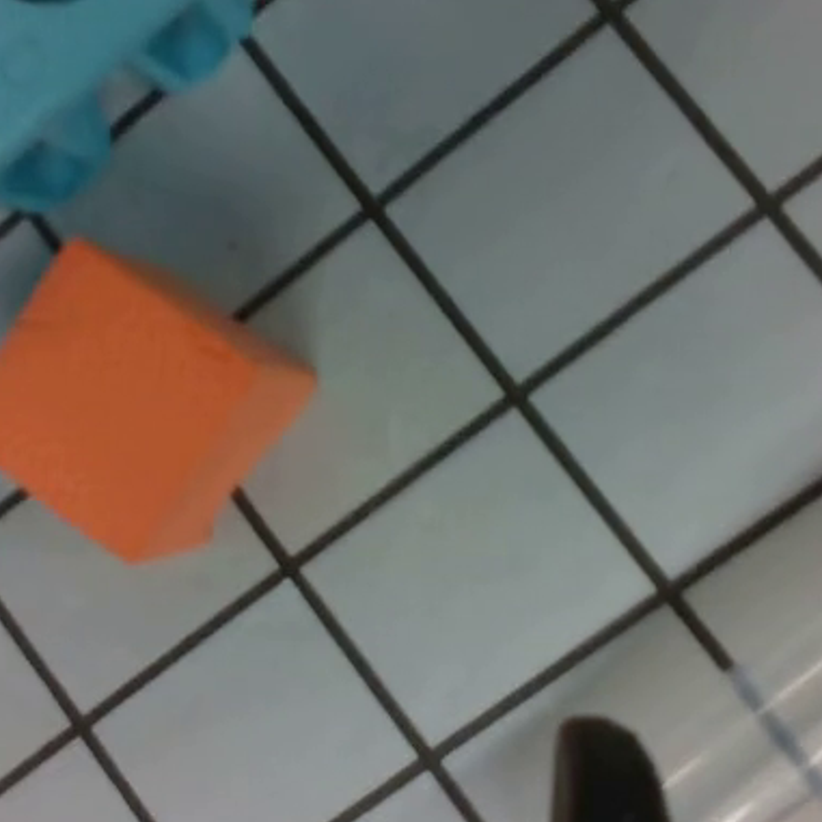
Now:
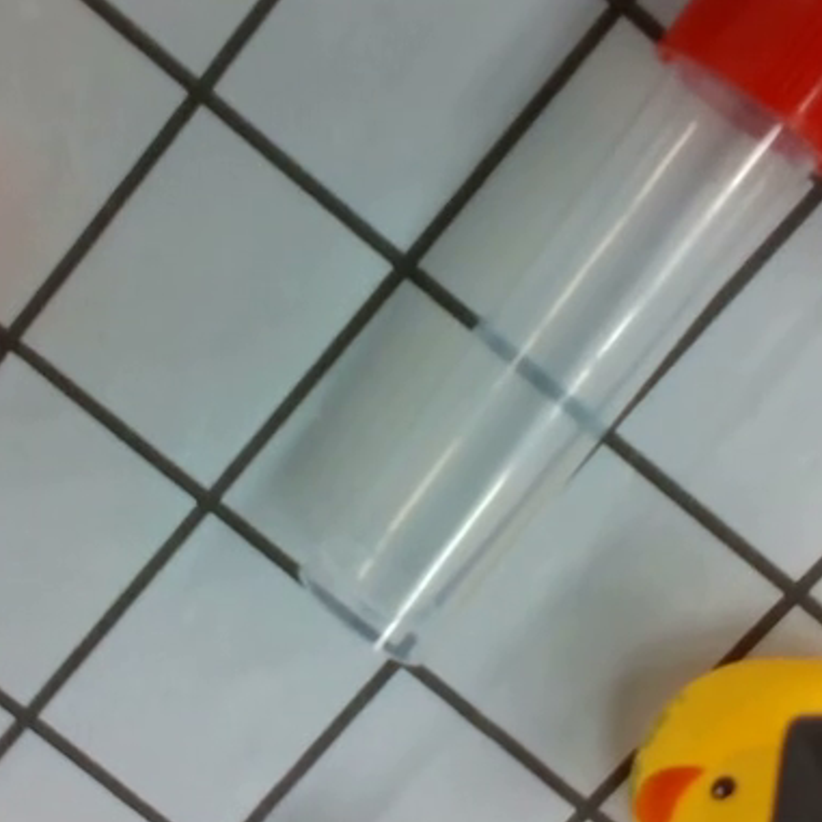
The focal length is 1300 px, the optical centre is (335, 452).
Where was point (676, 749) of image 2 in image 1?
out of view
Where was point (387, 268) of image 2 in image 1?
[650, 589]
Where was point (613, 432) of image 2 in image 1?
out of view
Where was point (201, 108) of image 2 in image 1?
[513, 409]
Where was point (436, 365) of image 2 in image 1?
[678, 694]
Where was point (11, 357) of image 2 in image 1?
[288, 582]
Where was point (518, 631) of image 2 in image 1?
out of view
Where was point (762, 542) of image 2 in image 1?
out of view
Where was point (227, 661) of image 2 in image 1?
out of view
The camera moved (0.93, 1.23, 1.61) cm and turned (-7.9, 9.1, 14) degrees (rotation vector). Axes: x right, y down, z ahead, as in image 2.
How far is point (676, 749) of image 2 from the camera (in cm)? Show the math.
Match in image 1: out of view, so can't triangulate
Depth by eye ≈ 18.7 cm
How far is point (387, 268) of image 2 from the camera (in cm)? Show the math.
Match in image 1: (650, 589)
Lens distortion: small
Corrected for the turn = (650, 589) rotated by (7.9, -9.1, -14) degrees = (441, 356)
Disparity in y = 356 - 268 = 88 px
Pixels from centre = 356 - 452 = -96 px
Depth = (focal length × move down - pixels from centre × move ahead) / disparity = (1300 × 1.23 - (-96) × 1.61) / 88 = (1599 - (-154.56)) / 88 = 1753.56 / 88 = 19.9 cm
